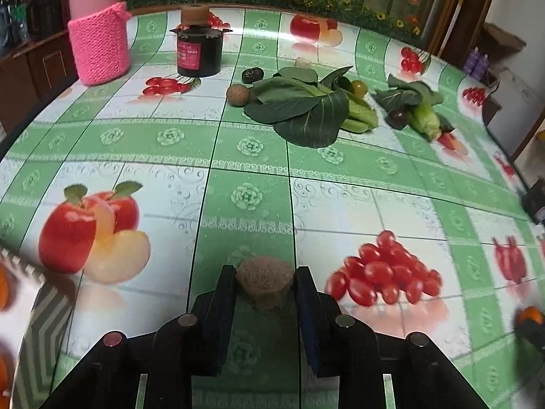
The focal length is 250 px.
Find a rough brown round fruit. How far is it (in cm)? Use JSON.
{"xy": [264, 279], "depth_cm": 11.3}
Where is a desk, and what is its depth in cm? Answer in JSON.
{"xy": [250, 201], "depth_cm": 16.6}
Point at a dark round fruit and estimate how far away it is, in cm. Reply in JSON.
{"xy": [397, 118], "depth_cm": 25.5}
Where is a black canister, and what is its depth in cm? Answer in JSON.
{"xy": [199, 50], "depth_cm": 23.9}
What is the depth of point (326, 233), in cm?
16.0
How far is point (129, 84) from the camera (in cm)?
24.7
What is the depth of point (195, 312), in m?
0.088
